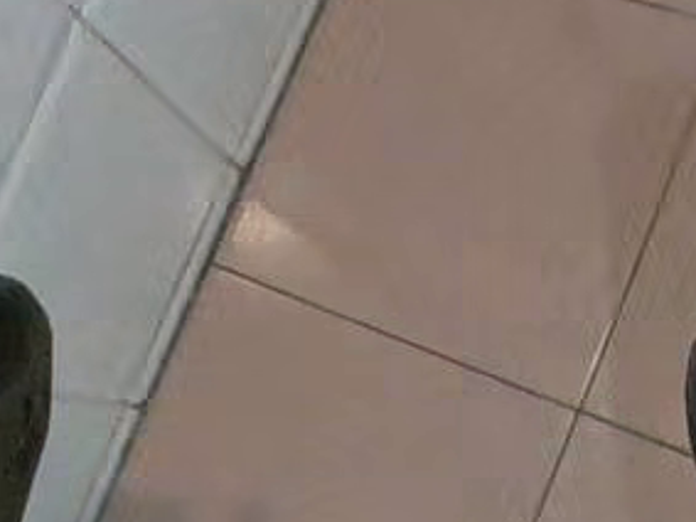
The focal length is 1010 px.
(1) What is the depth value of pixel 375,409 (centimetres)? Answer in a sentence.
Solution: Along the camera's viewing axis, pixel 375,409 is 73.1 cm out.
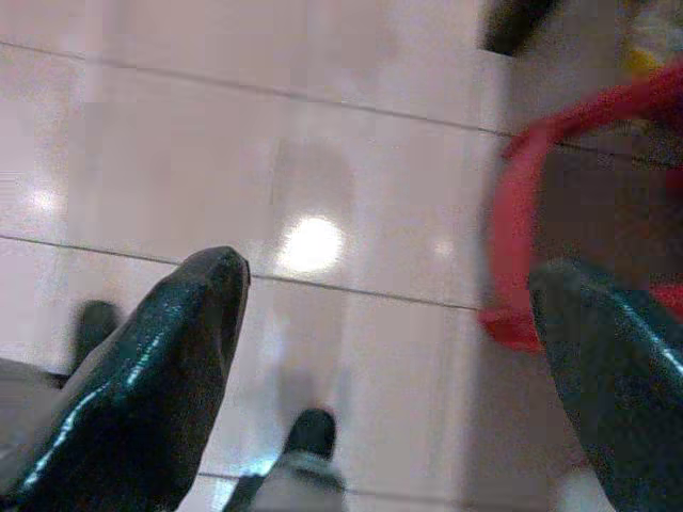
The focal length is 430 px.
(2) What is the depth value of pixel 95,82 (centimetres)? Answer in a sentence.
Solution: Along the camera's viewing axis, pixel 95,82 is 67.5 cm out.
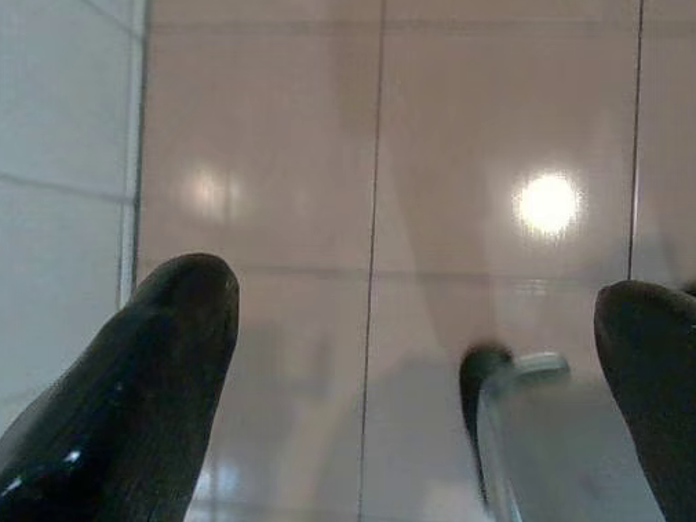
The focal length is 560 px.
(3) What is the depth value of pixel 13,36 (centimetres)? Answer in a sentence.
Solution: Along the camera's viewing axis, pixel 13,36 is 50.8 cm out.
